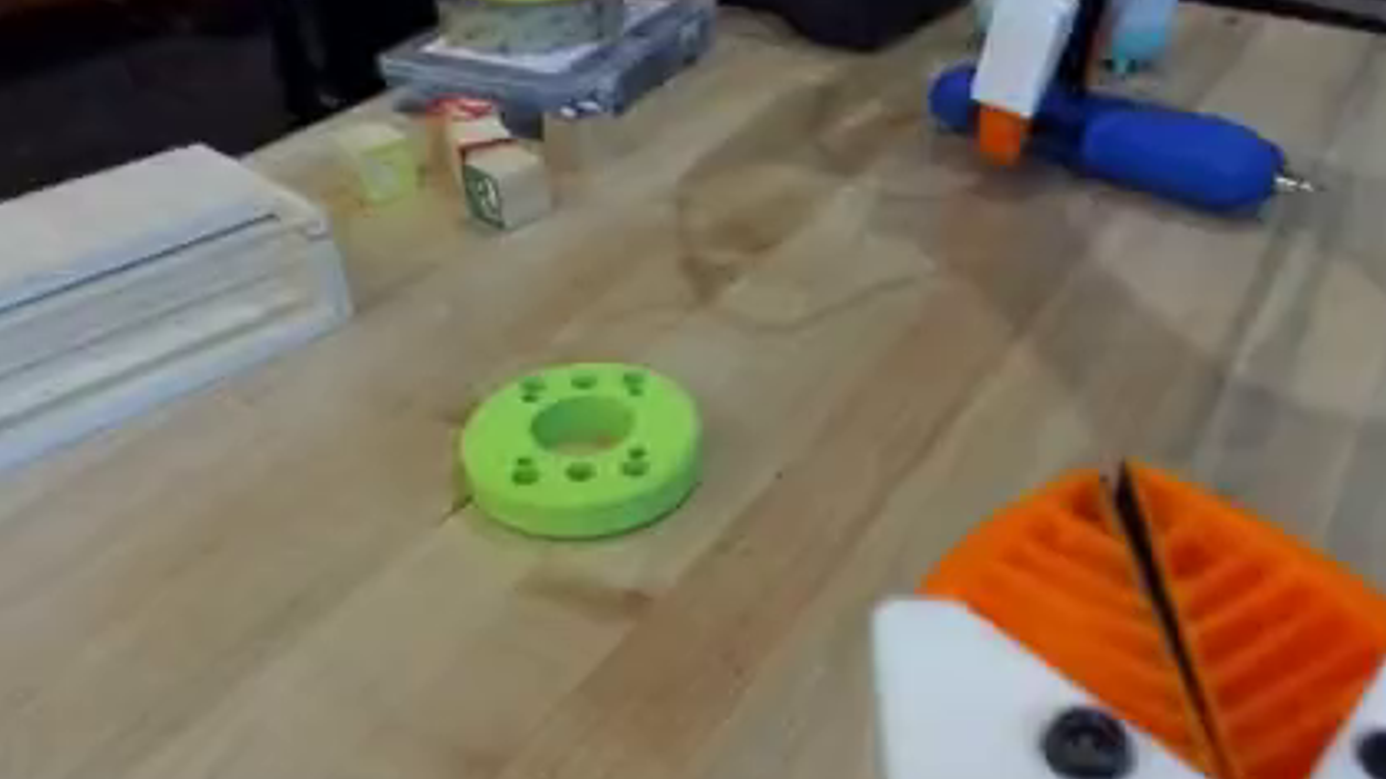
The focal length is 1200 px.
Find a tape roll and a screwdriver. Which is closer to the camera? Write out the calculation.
Tape roll: pixel (523, 8), depth: about 69.6 cm
Screwdriver: pixel (1159, 150), depth: about 62.5 cm
Compare the depths: 62.5 < 69.6
Answer: screwdriver
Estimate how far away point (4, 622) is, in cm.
38.8
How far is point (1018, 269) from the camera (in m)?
0.58
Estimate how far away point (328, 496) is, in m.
0.44
